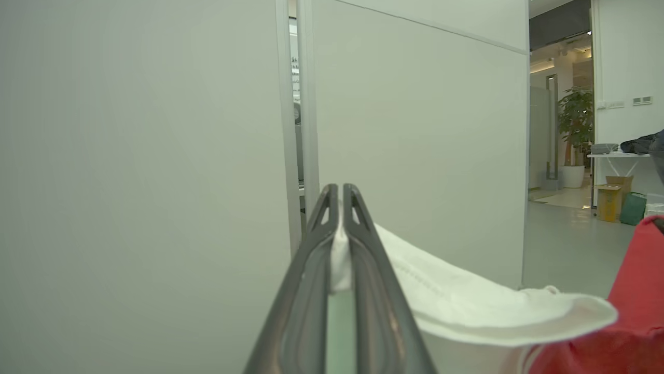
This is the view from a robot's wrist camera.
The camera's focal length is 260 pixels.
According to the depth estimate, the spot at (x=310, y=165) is 63.3 cm from the camera.
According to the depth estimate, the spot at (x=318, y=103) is 63.3 cm from the camera.
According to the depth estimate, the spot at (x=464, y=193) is 88.6 cm from the camera.
